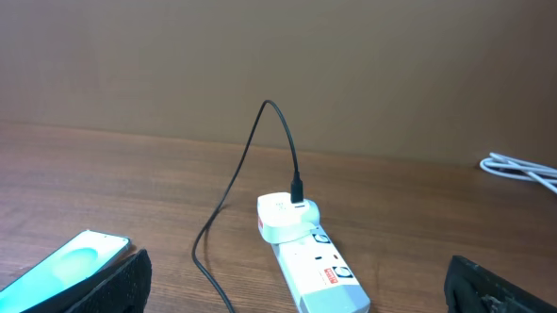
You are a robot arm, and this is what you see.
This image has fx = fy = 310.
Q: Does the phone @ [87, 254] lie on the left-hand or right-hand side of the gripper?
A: Left, no doubt.
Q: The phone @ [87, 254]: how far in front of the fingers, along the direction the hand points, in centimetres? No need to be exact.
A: About 19cm.
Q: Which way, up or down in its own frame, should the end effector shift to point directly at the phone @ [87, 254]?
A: Shift down.
